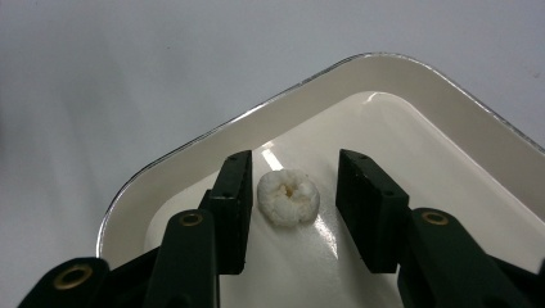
Q1. Which is further into the scene, the tray at (379, 107) or the white puff at (288, 195)?
A1. the tray

Q2. How wide do my fingers need to spread to hold the white puff at (288, 195)? Round it. Spell it out.
A2. two centimetres

